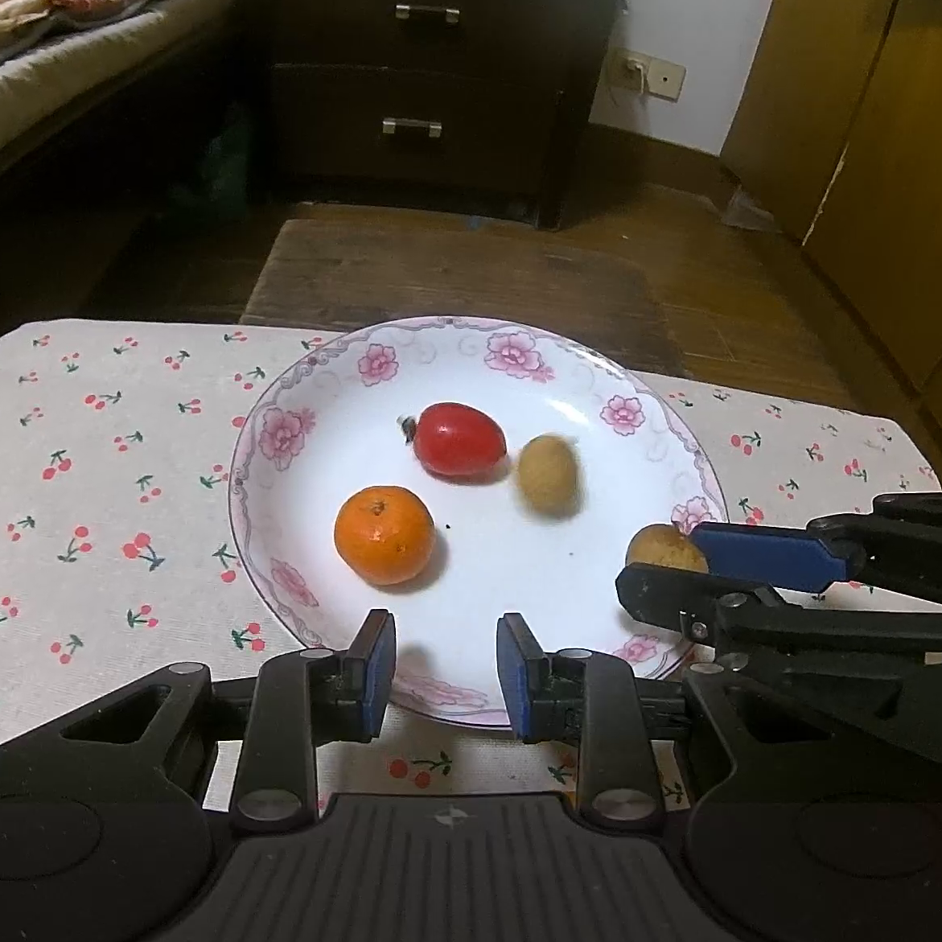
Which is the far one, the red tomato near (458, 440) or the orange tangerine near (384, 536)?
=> The red tomato.
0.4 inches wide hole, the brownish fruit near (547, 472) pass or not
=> No.
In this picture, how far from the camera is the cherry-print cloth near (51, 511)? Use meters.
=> Its depth is about 0.211 meters.
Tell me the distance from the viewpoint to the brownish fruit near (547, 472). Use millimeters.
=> Its depth is about 223 millimeters.
